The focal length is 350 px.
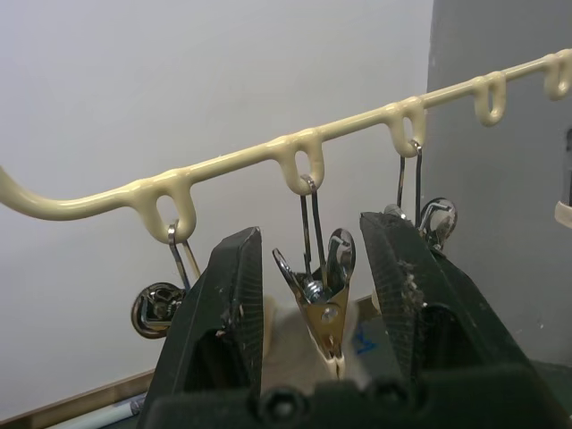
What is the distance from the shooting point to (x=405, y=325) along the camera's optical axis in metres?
0.069

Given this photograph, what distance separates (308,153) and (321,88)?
1.798 ft

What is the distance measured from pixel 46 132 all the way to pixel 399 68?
62.5 centimetres

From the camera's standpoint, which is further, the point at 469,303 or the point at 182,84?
the point at 182,84

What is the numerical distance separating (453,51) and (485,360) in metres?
0.739

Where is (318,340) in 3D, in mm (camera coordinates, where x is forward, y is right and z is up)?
(122, 10, -44)

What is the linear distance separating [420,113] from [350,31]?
557mm

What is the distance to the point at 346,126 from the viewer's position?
135 mm

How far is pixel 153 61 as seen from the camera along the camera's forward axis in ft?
1.731

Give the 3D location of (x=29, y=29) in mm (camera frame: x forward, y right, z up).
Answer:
(460, -347, 243)

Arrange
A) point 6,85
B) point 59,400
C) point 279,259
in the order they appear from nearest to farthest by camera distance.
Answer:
point 279,259, point 6,85, point 59,400

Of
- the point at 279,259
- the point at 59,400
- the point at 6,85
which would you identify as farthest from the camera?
the point at 59,400

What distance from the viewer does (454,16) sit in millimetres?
636

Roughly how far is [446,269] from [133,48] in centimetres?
57.1

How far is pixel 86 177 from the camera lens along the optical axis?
564mm

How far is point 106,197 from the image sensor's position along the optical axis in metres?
0.077

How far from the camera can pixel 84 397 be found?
77.3 cm

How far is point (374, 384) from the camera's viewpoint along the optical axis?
0.055m

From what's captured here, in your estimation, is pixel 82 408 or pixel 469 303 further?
pixel 82 408

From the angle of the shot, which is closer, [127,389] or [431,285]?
[431,285]

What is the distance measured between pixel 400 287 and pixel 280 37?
0.591m

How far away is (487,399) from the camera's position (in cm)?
4.8

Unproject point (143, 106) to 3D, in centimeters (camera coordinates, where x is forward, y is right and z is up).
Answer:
(54.9, -23.0, 16.6)
